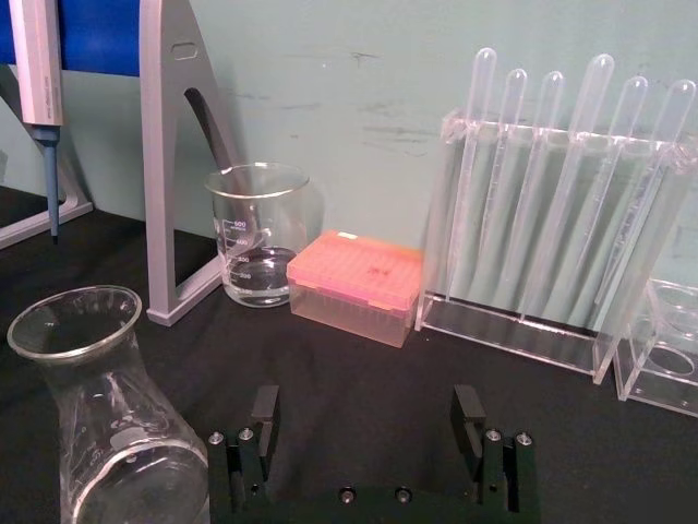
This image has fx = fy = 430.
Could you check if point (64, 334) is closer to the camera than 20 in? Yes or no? Yes
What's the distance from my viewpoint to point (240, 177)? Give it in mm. Around 423 mm
